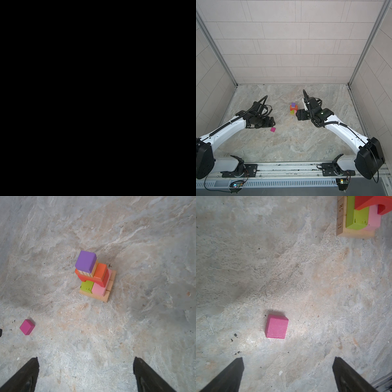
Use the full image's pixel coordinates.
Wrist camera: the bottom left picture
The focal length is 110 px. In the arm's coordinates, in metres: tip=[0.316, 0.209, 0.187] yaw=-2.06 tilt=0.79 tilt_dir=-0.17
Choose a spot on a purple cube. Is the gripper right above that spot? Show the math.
Purple cube: pixel (85, 261)
Going straight down, the gripper lands at: (106, 345)
Gap right in the image ~ -0.016 m
Gap up in the image ~ 0.137 m
Image right, in the arm's axes = (cos(yaw), sin(yaw)) = (cos(-2.06), sin(-2.06)) = (-0.470, -0.883)
Image up, in the arm's axes = (-sin(yaw), cos(yaw)) = (0.883, -0.470)
Move = gap right * image right + gap up * image up = -0.016 * (-0.470, -0.883) + 0.137 * (0.883, -0.470) = (0.128, -0.050) m
Goal = tip + move = (0.316, 0.209) + (0.128, -0.050) = (0.444, 0.159) m
Length of the move = sqrt(0.128**2 + (-0.050)**2) = 0.137 m
Lined up (within 0.02 m)? 0.137 >= 0.02, so no
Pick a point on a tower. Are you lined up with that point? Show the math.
Tower: pixel (95, 280)
Going straight down, the gripper lands at: (106, 345)
Gap right in the image ~ -0.010 m
Gap up in the image ~ 0.123 m
Image right, in the arm's axes = (cos(yaw), sin(yaw)) = (cos(-2.06), sin(-2.06)) = (-0.470, -0.883)
Image up, in the arm's axes = (-sin(yaw), cos(yaw)) = (0.883, -0.470)
Move = gap right * image right + gap up * image up = -0.010 * (-0.470, -0.883) + 0.123 * (0.883, -0.470) = (0.113, -0.049) m
Goal = tip + move = (0.316, 0.209) + (0.113, -0.049) = (0.429, 0.160) m
Length of the move = sqrt(0.113**2 + (-0.049)**2) = 0.123 m
Lined up (within 0.02 m)? 0.123 >= 0.02, so no
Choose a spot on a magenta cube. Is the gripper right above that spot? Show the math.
Magenta cube: pixel (27, 326)
Going straight down, the gripper lands at: (106, 345)
Gap right in the image ~ -0.213 m
Gap up in the image ~ 0.043 m
Image right, in the arm's axes = (cos(yaw), sin(yaw)) = (cos(-2.06), sin(-2.06)) = (-0.470, -0.883)
Image up, in the arm's axes = (-sin(yaw), cos(yaw)) = (0.883, -0.470)
Move = gap right * image right + gap up * image up = -0.213 * (-0.470, -0.883) + 0.043 * (0.883, -0.470) = (0.138, 0.168) m
Goal = tip + move = (0.316, 0.209) + (0.138, 0.168) = (0.454, 0.377) m
Length of the move = sqrt(0.138**2 + 0.168**2) = 0.217 m
Lined up (within 0.02 m)? 0.217 >= 0.02, so no
